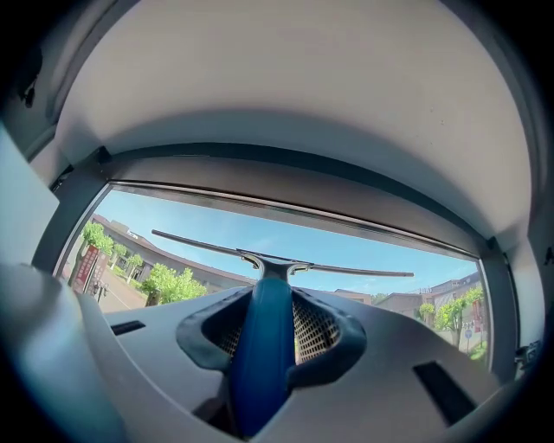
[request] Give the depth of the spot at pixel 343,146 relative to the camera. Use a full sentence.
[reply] Along the camera's viewing axis, the spot at pixel 343,146 is 6.9 in out.
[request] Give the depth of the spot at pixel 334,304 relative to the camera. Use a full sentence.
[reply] Along the camera's viewing axis, the spot at pixel 334,304 is 2.6 in out.
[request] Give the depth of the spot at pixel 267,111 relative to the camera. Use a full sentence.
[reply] Along the camera's viewing axis, the spot at pixel 267,111 is 6.0 in out.
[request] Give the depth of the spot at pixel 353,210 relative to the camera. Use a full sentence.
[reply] Along the camera's viewing axis, the spot at pixel 353,210 is 8.5 in out.
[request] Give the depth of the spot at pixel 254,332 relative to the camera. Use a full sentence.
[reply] Along the camera's viewing axis, the spot at pixel 254,332 is 2.5 in out.
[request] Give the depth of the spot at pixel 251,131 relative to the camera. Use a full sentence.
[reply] Along the camera's viewing axis, the spot at pixel 251,131 is 7.2 in out.
